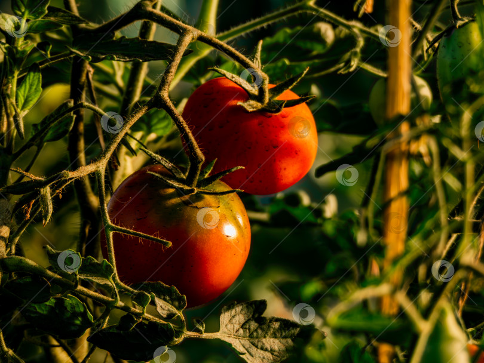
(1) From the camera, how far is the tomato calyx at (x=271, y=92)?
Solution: 14.4in, roughly.
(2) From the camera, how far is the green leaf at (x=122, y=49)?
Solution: 12.7in, roughly.
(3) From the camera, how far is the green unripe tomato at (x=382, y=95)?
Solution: 15.8in, roughly.
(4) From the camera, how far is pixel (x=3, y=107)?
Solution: 13.1in, roughly.
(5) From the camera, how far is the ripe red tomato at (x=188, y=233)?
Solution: 12.8in, roughly.
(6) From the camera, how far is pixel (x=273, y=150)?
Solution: 14.2in, roughly.
